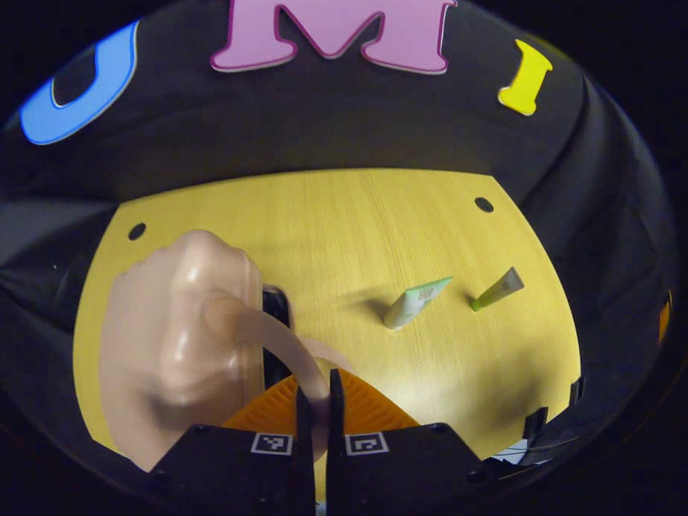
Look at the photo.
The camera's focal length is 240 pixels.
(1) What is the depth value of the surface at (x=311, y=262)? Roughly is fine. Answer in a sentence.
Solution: That's 333 millimetres.
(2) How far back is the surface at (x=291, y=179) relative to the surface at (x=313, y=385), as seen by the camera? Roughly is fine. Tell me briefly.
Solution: Roughly 310 millimetres.
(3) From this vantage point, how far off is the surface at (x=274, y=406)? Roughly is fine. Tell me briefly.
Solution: Roughly 90 millimetres.
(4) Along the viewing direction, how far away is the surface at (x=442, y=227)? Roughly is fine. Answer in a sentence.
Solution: It's about 397 millimetres away.
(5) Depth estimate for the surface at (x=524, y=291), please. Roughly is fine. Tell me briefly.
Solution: Depth: 357 millimetres.
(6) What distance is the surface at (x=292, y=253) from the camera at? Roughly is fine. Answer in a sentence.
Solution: It's 336 millimetres away.
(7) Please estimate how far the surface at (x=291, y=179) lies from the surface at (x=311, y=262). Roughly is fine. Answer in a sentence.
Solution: It's about 198 millimetres.
